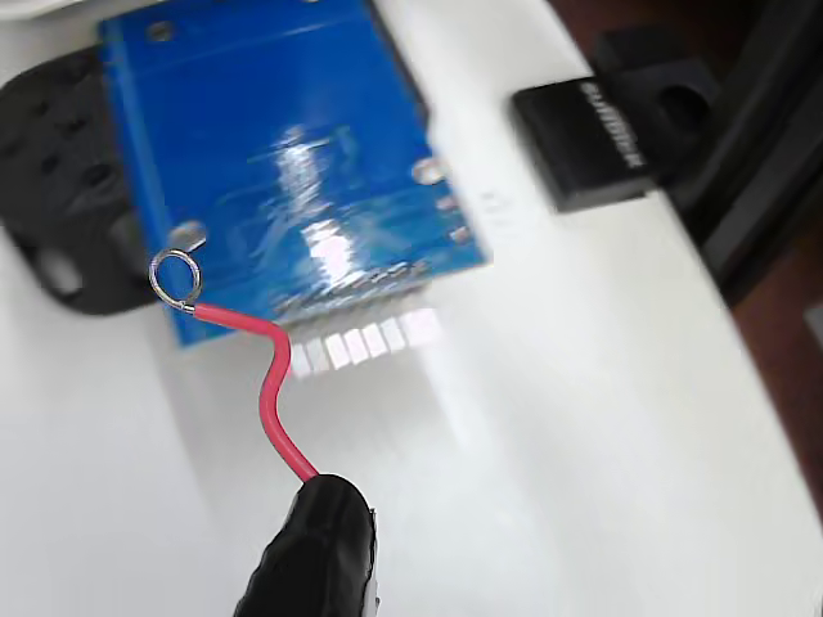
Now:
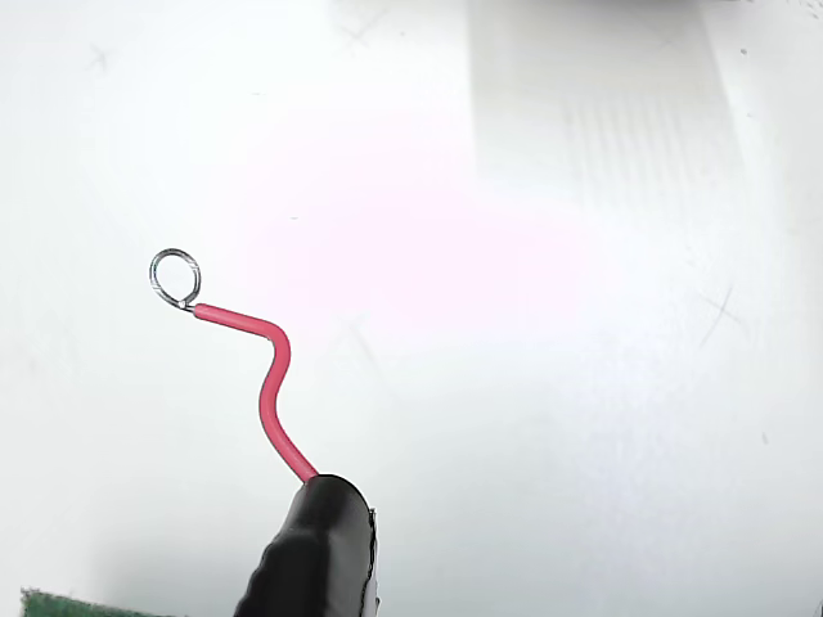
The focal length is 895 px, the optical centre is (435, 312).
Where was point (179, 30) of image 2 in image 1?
out of view
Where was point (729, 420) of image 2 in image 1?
out of view
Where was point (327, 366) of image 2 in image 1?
out of view
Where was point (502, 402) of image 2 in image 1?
out of view
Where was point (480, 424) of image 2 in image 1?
out of view
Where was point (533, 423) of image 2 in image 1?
out of view
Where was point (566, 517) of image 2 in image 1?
out of view
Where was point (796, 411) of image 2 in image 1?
out of view
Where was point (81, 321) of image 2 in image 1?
out of view
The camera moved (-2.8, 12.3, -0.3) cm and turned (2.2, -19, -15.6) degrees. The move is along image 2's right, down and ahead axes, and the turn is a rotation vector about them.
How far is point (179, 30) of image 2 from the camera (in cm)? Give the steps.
Match in image 1: out of view, so can't triangulate
Depth ~ 32.4 cm
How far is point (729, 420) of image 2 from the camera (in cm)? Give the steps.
Match in image 1: out of view, so can't triangulate
Depth ~ 24.2 cm
